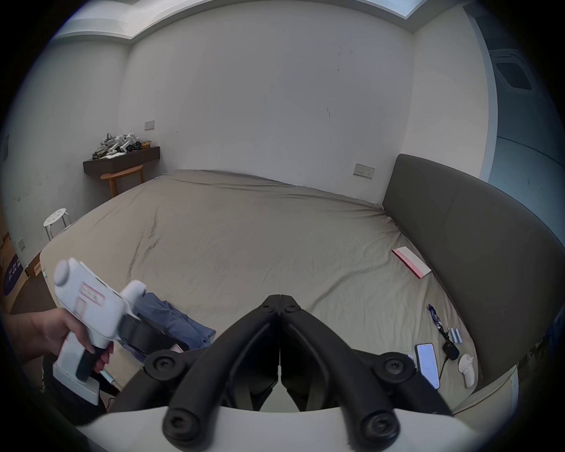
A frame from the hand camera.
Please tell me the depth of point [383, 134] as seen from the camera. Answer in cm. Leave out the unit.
106.4
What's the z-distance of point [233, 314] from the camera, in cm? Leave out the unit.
36.6
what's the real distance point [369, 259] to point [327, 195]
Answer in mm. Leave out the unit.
729
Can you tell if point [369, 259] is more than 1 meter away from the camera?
No
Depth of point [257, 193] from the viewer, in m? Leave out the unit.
1.087
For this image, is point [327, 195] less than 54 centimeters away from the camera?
No
